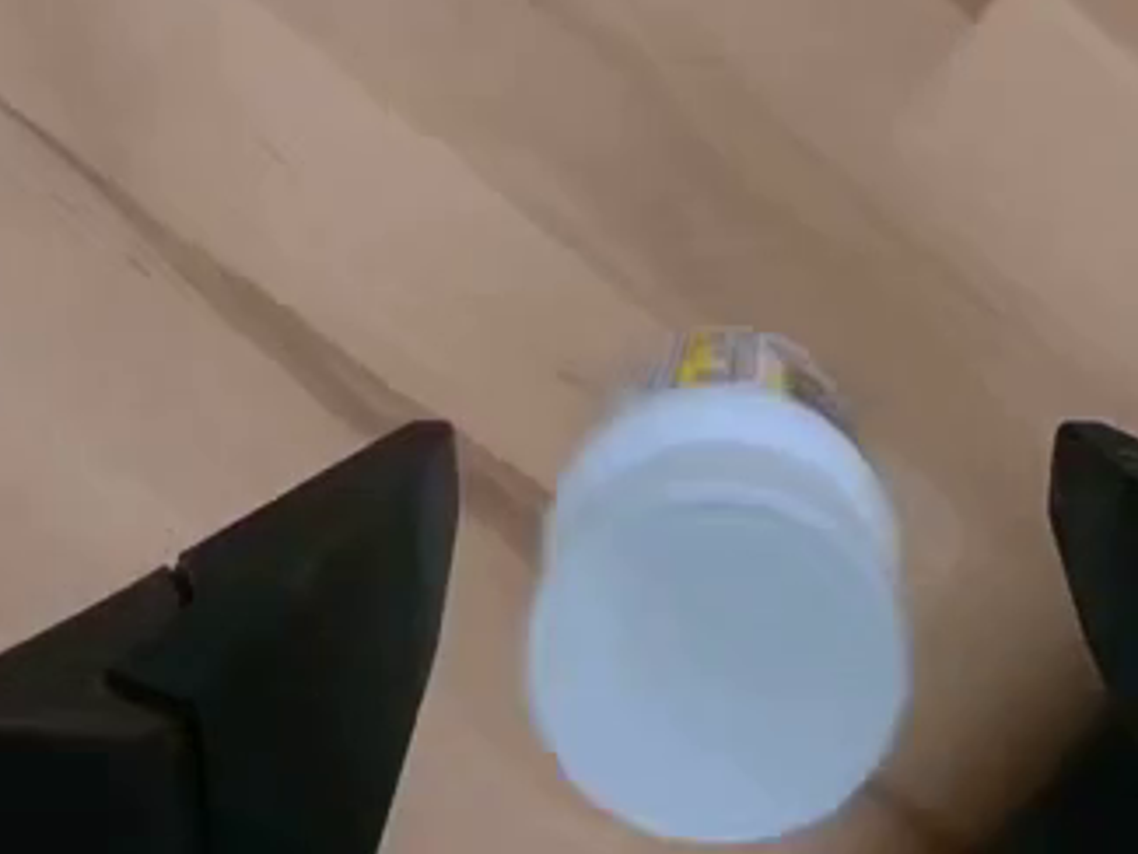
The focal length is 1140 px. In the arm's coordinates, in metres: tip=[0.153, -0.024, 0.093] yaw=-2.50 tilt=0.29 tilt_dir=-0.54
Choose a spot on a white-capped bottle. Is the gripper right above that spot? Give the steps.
White-capped bottle: at (712, 624)
Where the gripper would land: (779, 361)
Gap right in the image ~ -0.008 m
Gap up in the image ~ -0.025 m
Image right, in the arm's axes = (cos(yaw), sin(yaw)) = (cos(-2.50), sin(-2.50)) = (-0.801, -0.598)
Image up, in the arm's axes = (-sin(yaw), cos(yaw)) = (0.598, -0.801)
Move = gap right * image right + gap up * image up = -0.008 * (-0.801, -0.598) + (-0.025) * (0.598, -0.801) = (-0.009, 0.025) m
Goal = tip + move = (0.153, -0.024) + (-0.009, 0.025) = (0.144, 0.001) m
Length of the move = sqrt((-0.009)**2 + 0.025**2) = 0.027 m
Lined up (within 0.02 m)? 0.027 >= 0.02, so no
